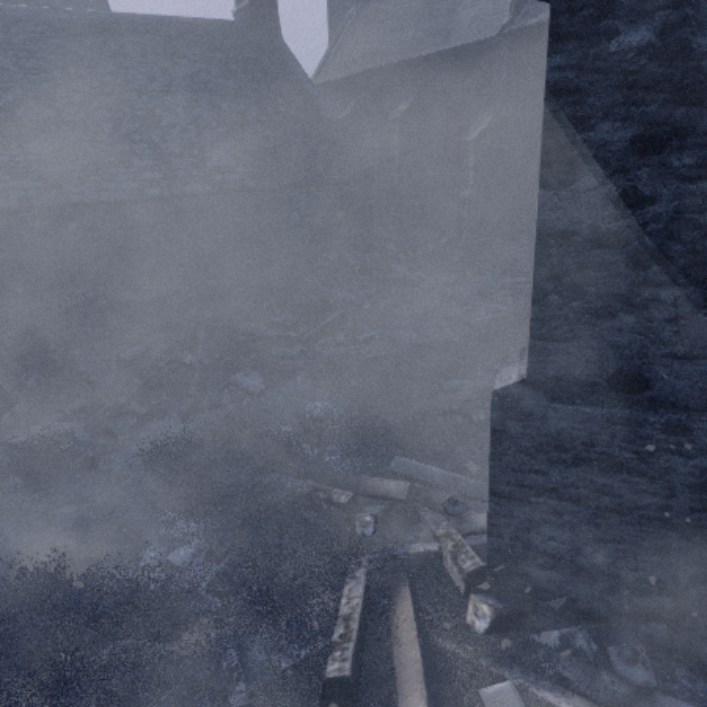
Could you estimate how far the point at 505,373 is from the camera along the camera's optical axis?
3.71m

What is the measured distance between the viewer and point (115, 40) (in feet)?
53.5

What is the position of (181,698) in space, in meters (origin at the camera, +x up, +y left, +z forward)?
(-2.46, 1.25, 3.78)

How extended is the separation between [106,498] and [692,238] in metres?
6.24

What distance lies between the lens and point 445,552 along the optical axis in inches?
184

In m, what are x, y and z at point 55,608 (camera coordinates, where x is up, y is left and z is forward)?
(-2.06, 2.43, 4.13)

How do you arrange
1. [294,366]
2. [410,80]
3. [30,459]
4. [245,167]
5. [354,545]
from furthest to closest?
[410,80] > [245,167] > [294,366] > [30,459] > [354,545]

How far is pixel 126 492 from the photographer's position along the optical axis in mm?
6132

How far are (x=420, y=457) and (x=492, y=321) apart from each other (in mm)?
5260

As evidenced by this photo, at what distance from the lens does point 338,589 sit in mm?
4683

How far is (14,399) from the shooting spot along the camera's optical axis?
7.49m

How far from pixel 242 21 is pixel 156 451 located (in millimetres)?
19708

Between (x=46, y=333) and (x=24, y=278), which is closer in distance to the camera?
(x=46, y=333)

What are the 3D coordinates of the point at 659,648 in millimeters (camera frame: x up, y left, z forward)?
(-2026, -2112, 3887)

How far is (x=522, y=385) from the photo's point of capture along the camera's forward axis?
3.45 m

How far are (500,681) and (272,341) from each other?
7.10 m

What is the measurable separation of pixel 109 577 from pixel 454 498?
10.7 ft

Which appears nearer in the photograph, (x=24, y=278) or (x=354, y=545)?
(x=354, y=545)

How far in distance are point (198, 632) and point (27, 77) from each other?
1702 centimetres

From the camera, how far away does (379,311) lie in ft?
39.7

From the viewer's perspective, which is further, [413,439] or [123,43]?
[123,43]

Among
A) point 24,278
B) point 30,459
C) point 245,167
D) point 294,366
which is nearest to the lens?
point 30,459

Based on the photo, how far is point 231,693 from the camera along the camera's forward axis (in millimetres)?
3930
